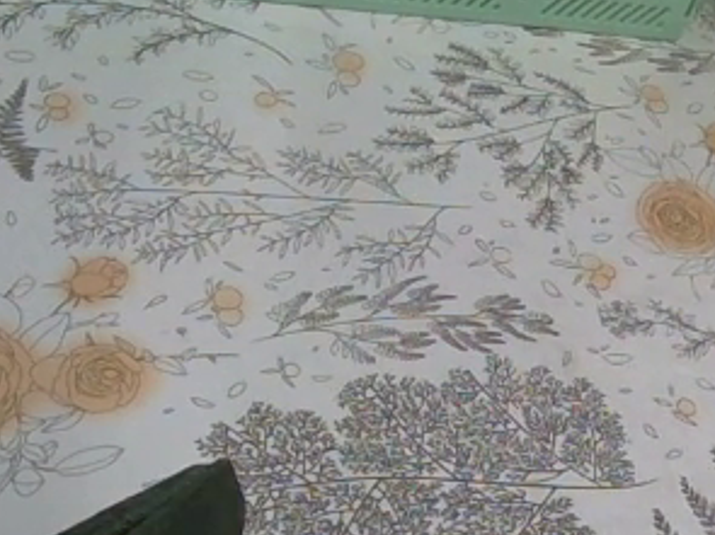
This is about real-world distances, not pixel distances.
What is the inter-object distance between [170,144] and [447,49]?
13.1 centimetres

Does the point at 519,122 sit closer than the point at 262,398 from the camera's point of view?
No

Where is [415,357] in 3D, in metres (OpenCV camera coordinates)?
(0.022, 0.033, 0.385)

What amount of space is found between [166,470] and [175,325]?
0.06 m

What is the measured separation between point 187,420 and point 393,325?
81mm

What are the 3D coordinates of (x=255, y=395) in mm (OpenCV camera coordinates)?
(-34, 45, 372)

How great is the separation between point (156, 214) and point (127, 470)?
0.10m

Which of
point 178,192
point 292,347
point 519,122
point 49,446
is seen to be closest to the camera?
point 49,446

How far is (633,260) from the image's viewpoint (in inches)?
16.56

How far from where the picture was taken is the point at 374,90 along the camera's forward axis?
0.46 metres

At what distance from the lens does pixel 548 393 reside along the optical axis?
0.38 meters

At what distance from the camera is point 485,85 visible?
0.47 m

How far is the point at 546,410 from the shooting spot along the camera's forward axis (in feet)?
1.24

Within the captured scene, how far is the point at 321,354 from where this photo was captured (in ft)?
1.26

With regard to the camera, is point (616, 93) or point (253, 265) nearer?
point (253, 265)

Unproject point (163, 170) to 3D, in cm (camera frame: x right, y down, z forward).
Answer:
(-7.1, -3.6, 42.3)

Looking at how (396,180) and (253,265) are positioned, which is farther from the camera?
(396,180)

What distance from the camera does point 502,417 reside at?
374 mm

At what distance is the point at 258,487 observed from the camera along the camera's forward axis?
0.35 m

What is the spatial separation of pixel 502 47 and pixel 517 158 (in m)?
0.07

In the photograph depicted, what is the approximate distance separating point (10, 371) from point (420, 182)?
16.8 cm

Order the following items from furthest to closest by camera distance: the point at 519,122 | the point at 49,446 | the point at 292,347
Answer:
the point at 519,122
the point at 292,347
the point at 49,446

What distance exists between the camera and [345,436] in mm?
365
